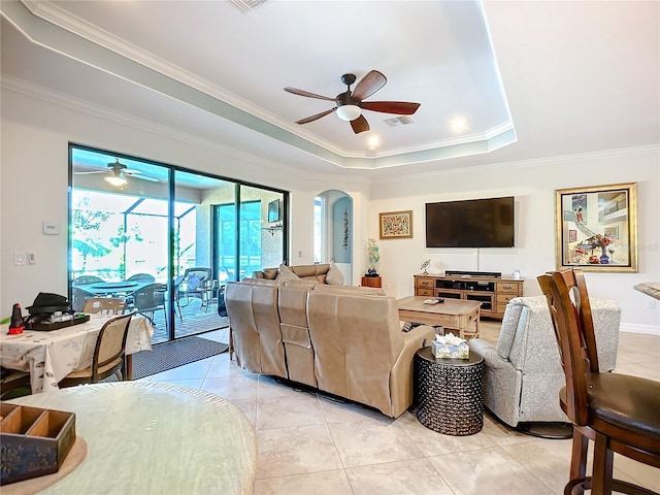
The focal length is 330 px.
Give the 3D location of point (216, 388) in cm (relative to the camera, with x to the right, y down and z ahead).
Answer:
(-100, 124, 294)

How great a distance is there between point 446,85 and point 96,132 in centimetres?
377

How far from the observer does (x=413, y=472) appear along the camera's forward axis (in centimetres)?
184

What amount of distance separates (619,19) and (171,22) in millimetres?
3178

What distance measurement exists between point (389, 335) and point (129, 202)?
3.71 metres

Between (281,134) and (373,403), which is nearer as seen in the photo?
(373,403)

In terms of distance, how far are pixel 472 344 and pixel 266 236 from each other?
4373mm

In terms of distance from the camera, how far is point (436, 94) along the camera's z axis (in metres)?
3.83

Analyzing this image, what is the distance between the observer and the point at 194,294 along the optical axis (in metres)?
5.21

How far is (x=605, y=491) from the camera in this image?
1217 mm

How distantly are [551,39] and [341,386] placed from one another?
2.92 m

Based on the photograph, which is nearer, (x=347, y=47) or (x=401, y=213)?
(x=347, y=47)

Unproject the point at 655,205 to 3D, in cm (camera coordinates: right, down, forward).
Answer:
(460, -59, 473)

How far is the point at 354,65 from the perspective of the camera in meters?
3.23

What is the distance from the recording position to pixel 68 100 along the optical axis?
328 cm

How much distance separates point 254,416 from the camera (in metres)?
2.47

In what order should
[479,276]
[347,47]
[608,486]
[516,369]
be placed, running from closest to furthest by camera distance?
[608,486]
[516,369]
[347,47]
[479,276]

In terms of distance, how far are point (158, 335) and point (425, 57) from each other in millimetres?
4548

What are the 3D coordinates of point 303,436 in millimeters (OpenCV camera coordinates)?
(-173, 1248, 2207)

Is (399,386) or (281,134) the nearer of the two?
(399,386)

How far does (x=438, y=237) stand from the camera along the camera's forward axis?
20.6 feet

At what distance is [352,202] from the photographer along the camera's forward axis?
730 cm

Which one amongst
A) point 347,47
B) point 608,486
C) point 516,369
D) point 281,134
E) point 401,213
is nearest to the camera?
point 608,486
